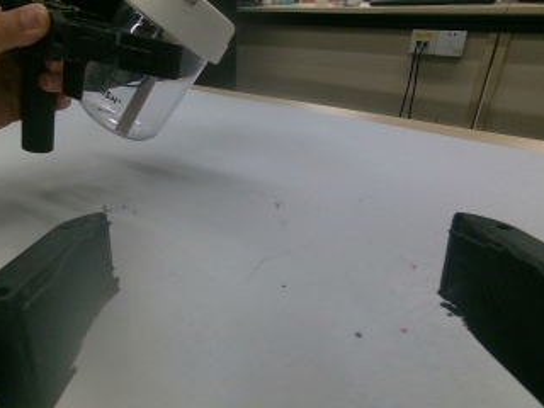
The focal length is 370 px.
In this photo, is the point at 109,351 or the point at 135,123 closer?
the point at 109,351

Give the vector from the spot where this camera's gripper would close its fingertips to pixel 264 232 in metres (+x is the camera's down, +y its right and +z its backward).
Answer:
(0.011, -0.005, -0.140)

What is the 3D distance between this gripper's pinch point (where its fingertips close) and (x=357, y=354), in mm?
92

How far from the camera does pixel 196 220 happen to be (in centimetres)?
26.4

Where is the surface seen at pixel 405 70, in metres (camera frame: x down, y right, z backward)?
(-0.499, 0.495, -1.419)

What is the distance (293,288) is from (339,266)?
34mm

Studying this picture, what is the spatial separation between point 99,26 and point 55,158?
0.186m

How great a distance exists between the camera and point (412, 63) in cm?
139.0

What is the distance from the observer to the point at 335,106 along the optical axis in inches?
63.06

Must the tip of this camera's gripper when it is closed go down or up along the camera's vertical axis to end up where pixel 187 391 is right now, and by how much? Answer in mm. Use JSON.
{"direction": "down", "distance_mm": 70}

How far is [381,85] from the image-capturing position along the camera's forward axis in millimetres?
1481

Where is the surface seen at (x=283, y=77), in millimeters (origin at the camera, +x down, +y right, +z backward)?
(-561, 45, -1643)

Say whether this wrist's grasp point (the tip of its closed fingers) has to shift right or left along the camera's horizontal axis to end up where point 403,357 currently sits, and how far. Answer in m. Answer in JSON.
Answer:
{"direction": "right", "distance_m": 0.059}

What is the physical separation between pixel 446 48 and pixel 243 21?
0.813 meters

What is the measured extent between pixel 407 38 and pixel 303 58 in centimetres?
40.5

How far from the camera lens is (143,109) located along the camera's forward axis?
26.2cm

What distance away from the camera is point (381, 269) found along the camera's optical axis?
222mm

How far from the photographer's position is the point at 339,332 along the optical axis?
181mm

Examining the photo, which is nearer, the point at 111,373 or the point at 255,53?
the point at 111,373

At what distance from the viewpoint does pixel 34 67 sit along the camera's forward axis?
0.813ft

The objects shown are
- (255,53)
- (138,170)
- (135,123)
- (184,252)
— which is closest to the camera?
(184,252)

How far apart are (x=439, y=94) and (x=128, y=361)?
1499 mm

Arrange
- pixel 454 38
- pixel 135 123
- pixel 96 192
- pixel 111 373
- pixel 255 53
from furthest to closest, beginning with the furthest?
pixel 255 53 → pixel 454 38 → pixel 96 192 → pixel 135 123 → pixel 111 373

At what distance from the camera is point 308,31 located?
1500 mm

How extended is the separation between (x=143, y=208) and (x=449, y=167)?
0.870 feet

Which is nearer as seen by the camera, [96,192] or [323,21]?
[96,192]

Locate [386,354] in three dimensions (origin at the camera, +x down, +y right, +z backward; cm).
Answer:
(6.8, 5.1, -17.1)
